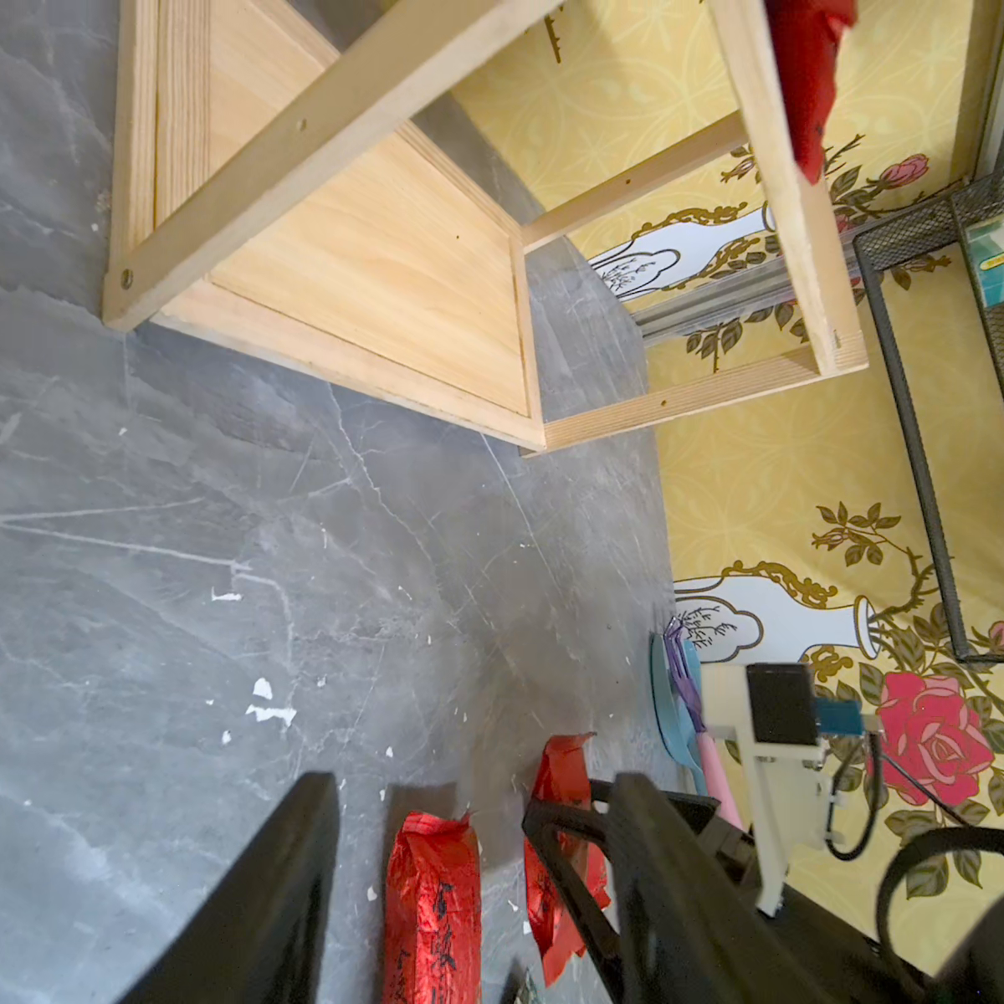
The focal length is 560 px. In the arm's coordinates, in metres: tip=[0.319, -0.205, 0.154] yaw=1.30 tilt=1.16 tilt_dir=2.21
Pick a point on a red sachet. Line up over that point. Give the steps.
Red sachet: at (435, 883)
Where the gripper would land: (82, 756)
Gap right in the picture ≈ 0.150 m
Gap up in the picture ≈ -0.060 m
Picture right, in the arm's axes = (cos(yaw), sin(yaw)) = (cos(1.30), sin(1.30)) = (0.267, 0.964)
Picture up, in the arm's axes = (-sin(yaw), cos(yaw)) = (-0.964, 0.267)
Move = gap right · picture right + gap up · picture up = 0.150 · (0.267, 0.964) + (-0.060) · (-0.964, 0.267) = (0.098, 0.129) m
New position = tip + move = (0.319, -0.205) + (0.098, 0.129) = (0.417, -0.076) m
Length of the move = √(0.098² + 0.129²) = 0.162 m
Lined up before the move (within 0.02 m)? 0.162 ≥ 0.02, so no
